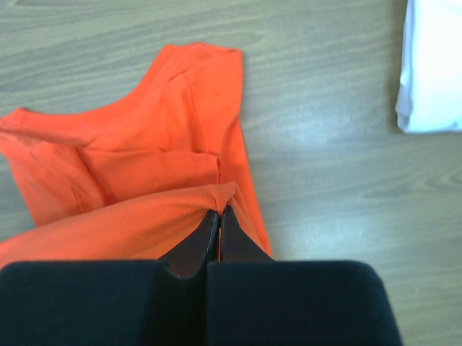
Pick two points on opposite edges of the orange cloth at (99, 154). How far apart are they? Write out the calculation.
True size ≈ 23.9 cm
Endpoints: (8, 159), (244, 147)
Size in pixels = √((244 − 8)² + (159 − 147)²) = 236 px
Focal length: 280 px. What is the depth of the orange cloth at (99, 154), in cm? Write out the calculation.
Depth = focal length × true size ÷ size in pixels = 280 × 23.9 ÷ 236 = 28.4 cm
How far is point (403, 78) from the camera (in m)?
0.240
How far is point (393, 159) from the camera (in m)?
0.268
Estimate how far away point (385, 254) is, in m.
0.280
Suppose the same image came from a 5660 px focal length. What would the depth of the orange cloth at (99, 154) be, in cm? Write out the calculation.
Depth = focal length × true size ÷ size in pixels = 5660 × 23.9 ÷ 236 = 573.2 cm
